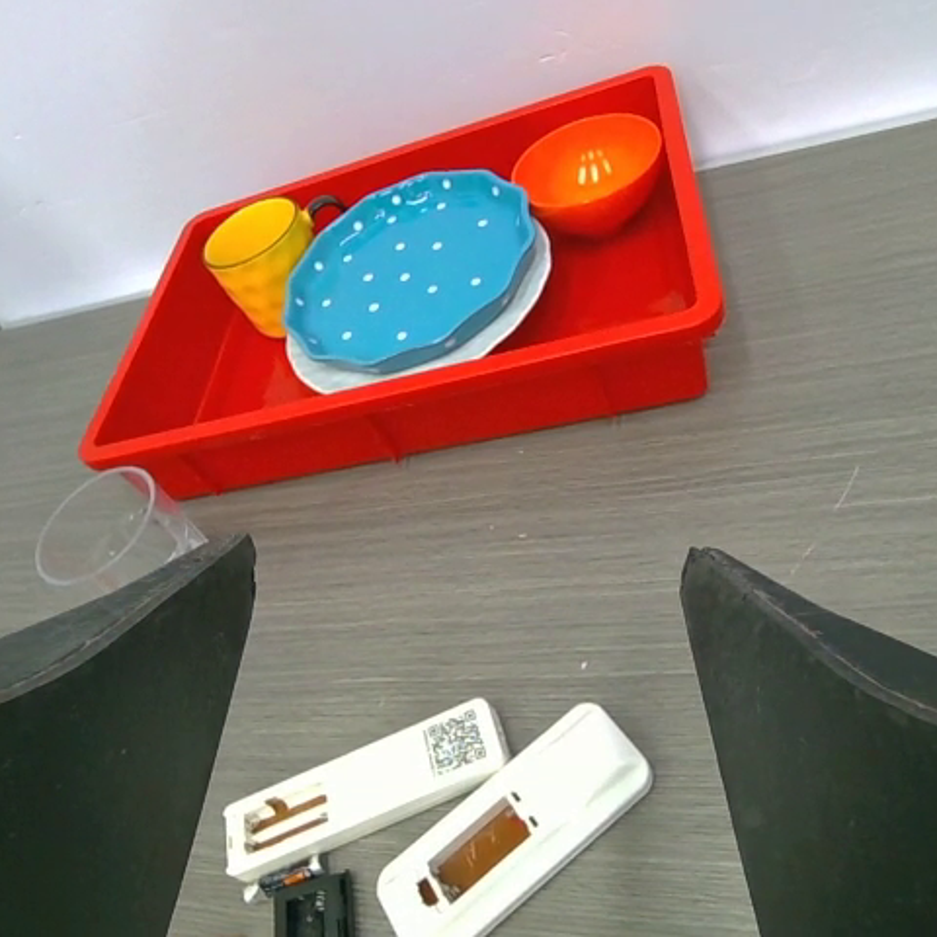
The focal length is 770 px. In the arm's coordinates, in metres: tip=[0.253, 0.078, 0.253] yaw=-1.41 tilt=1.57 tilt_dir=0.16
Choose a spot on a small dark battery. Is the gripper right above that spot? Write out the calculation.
Small dark battery: pixel (313, 908)
Where the gripper would land: (676, 852)
Gap right in the image ≈ -0.170 m
Gap up in the image ≈ -0.013 m
Image right, in the arm's axes = (cos(yaw), sin(yaw)) = (cos(-1.41), sin(-1.41)) = (0.160, -0.987)
Image up, in the arm's axes = (-sin(yaw), cos(yaw)) = (0.987, 0.160)
Move = gap right × image right + gap up × image up = -0.170 × (0.160, -0.987) + (-0.013) × (0.987, 0.160) = (-0.040, 0.166) m
Goal = tip + move = (0.253, 0.078) + (-0.040, 0.166) = (0.213, 0.244) m
Length of the move = √((-0.040)² + 0.166²) = 0.171 m
Lined up (within 0.02 m)? 0.171 ≥ 0.02, so no
